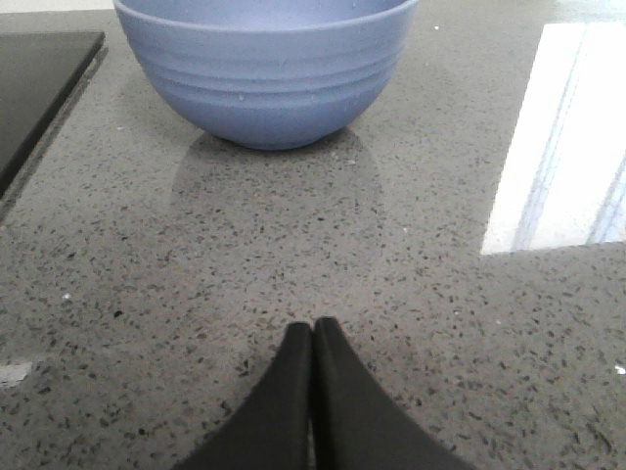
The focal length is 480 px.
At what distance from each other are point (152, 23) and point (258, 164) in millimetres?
82

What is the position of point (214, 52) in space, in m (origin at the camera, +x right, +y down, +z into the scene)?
(-0.041, -0.068, 0.191)

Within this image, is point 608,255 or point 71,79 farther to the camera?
point 71,79

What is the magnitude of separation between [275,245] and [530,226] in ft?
0.363

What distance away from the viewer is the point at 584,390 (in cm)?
14.5

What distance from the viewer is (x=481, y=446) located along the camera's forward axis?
5.17 inches

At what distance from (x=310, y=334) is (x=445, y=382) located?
0.064 metres

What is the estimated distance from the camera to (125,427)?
5.31 inches

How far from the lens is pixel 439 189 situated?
0.759 feet

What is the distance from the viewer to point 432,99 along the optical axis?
1.040 ft

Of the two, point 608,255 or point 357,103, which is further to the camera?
point 357,103

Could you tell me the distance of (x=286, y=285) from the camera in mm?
179

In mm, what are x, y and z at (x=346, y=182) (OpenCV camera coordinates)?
(15, -21, 236)

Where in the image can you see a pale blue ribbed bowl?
[264,69]

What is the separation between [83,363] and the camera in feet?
0.497

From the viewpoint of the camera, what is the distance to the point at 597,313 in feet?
0.556

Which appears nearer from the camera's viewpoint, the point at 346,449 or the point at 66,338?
the point at 346,449

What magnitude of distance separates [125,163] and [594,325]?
22.2 centimetres
